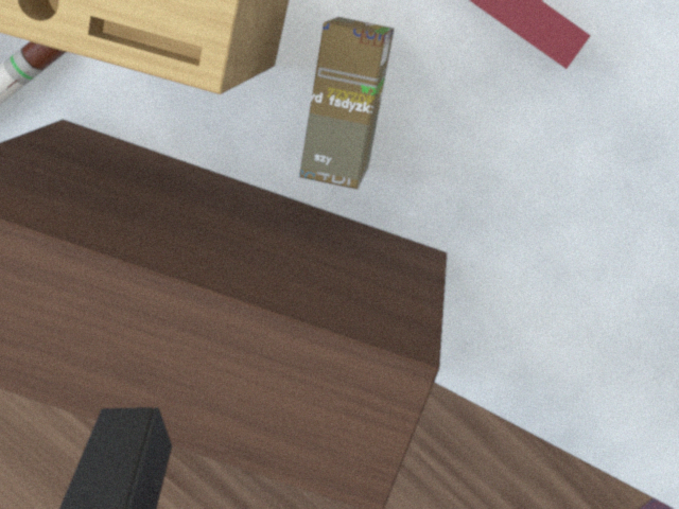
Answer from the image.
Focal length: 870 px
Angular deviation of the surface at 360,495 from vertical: 90 degrees
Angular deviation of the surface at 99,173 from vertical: 0 degrees
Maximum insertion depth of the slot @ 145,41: 11 millimeters
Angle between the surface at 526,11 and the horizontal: 0 degrees
